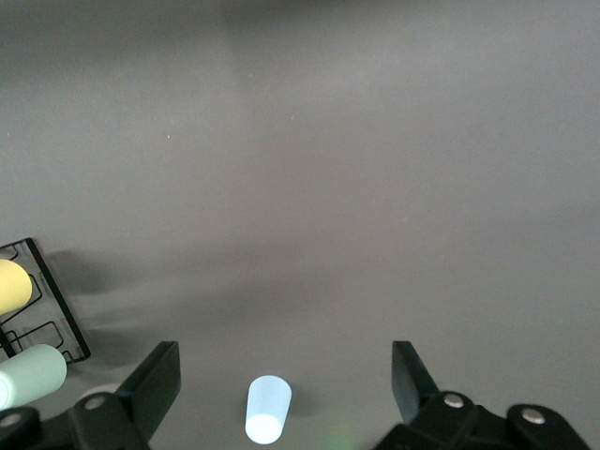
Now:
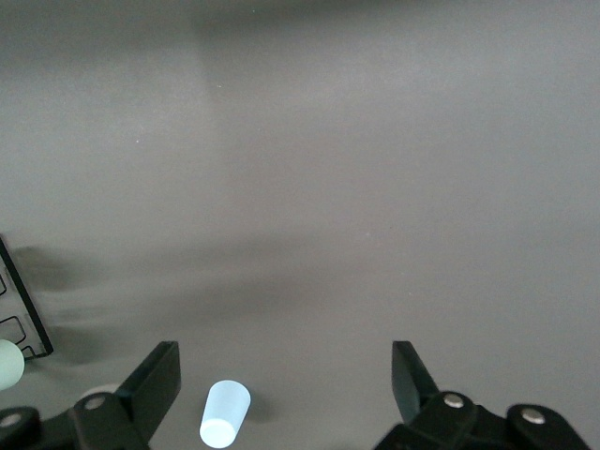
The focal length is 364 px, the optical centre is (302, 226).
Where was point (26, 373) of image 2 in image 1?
[67, 377]
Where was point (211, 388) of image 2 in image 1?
[252, 384]
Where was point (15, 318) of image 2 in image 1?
[52, 323]
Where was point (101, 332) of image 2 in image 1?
[138, 333]
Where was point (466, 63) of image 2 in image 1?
[502, 37]
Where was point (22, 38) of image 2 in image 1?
[49, 39]
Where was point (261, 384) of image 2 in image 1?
[299, 379]
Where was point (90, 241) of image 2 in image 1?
[124, 241]
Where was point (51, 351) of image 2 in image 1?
[88, 354]
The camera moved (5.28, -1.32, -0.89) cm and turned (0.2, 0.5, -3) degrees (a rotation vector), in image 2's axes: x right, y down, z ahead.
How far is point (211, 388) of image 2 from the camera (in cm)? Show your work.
In image 1: (252, 384)
Lens distortion: small
Without the rotation = (252, 384) rotated by (-0.2, -0.5, 3) degrees = (240, 383)
Shift in x = 240 - 211 = 29 px
Pixels from centre = 240 - 302 = -62 px
Depth = (focal length * move right - pixels from centre * move ahead) / shift = (364 * 5.28 - (-62) * (-0.89)) / 29 = (1921.92 - 55.18) / 29 = 1866.74 / 29 = 64.4 cm
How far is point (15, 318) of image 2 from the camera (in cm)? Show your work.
In image 1: (52, 323)
Lens distortion: small
Without the rotation = (52, 323) rotated by (-0.2, -0.5, 3) degrees = (42, 312)
Shift in x = 42 - 15 = 27 px
Pixels from centre = 42 - 302 = -260 px
Depth = (focal length * move right - pixels from centre * move ahead) / shift = (364 * 5.28 - (-260) * (-0.89)) / 27 = (1921.92 - 231.4) / 27 = 1690.52 / 27 = 62.6 cm
